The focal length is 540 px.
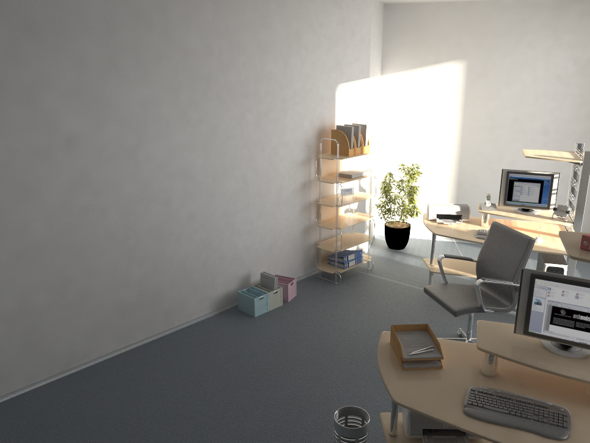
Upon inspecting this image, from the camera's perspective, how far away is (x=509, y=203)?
211 inches

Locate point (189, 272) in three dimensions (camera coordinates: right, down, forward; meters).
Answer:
(-0.96, 0.47, 4.95)

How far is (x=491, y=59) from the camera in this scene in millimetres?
6498

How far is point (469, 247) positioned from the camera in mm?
7015

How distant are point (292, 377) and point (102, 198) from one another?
6.63 feet

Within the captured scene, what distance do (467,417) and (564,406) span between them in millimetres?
503

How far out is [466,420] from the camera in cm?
253

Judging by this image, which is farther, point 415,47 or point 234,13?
point 415,47

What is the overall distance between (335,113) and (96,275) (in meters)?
3.04

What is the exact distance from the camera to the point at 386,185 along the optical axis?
672cm

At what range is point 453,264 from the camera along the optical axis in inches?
223

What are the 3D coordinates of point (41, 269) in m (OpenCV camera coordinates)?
(-1.85, 0.35, 3.97)

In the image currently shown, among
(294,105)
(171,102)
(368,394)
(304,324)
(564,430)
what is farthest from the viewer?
(294,105)

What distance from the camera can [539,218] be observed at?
514 centimetres

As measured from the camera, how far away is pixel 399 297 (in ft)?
18.3

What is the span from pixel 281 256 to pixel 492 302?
7.50ft

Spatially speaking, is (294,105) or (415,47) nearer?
(294,105)

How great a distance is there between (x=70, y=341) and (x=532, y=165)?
554 centimetres

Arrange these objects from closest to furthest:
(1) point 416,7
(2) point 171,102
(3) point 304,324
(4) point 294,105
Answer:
1. (2) point 171,102
2. (3) point 304,324
3. (4) point 294,105
4. (1) point 416,7

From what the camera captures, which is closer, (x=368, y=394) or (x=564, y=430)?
(x=564, y=430)

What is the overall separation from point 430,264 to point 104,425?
11.4 feet

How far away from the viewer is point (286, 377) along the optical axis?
13.8ft

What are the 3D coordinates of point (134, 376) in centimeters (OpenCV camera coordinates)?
(-125, 121, 423)
